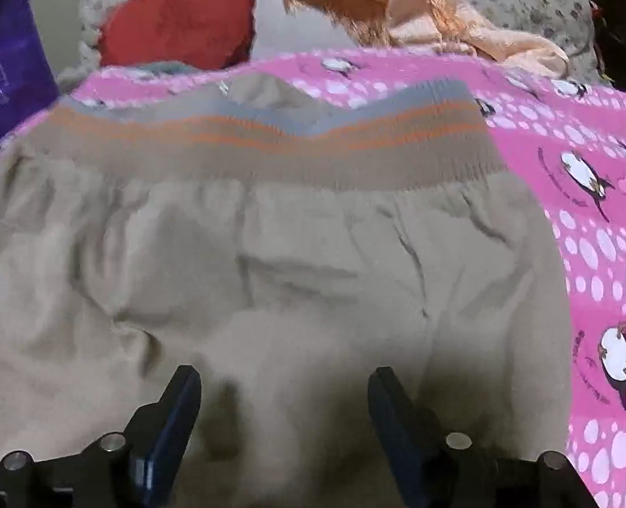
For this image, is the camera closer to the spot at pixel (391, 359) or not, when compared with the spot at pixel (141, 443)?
nope
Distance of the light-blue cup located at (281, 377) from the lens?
light-blue cup not found
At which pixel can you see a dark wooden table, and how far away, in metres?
not in the image
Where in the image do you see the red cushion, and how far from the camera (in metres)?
(183, 8), 0.564 metres
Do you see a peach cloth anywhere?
yep
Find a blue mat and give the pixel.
no blue mat in this image
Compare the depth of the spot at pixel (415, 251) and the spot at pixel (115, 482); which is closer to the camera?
the spot at pixel (115, 482)
